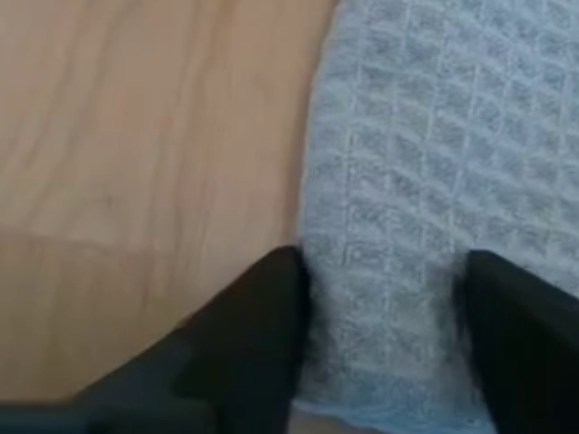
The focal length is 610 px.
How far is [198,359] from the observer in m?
0.069

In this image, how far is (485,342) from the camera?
0.095m

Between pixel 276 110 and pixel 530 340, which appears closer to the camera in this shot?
pixel 530 340

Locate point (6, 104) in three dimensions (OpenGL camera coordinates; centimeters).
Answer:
(-4.3, 1.7, -9.3)

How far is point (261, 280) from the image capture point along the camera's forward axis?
8.6 cm

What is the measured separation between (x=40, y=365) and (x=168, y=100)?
0.141 ft

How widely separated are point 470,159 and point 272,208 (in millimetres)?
36

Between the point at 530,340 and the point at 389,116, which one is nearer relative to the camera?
the point at 530,340

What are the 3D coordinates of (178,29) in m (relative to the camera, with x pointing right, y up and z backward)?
(-0.018, 0.030, -0.098)

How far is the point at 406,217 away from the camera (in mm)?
99

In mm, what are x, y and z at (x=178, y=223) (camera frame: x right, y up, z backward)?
(-17, -1, -93)

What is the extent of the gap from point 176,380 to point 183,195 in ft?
0.118

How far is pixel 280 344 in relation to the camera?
77 millimetres

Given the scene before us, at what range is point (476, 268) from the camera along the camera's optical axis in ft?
0.329

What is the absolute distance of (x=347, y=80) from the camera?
0.103m

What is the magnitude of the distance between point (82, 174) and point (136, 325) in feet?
0.077

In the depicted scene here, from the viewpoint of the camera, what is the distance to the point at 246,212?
96 mm

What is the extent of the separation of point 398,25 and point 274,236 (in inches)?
1.72

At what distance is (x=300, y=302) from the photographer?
0.294 ft

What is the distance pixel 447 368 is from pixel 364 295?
1.8 cm

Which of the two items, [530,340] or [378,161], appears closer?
[530,340]
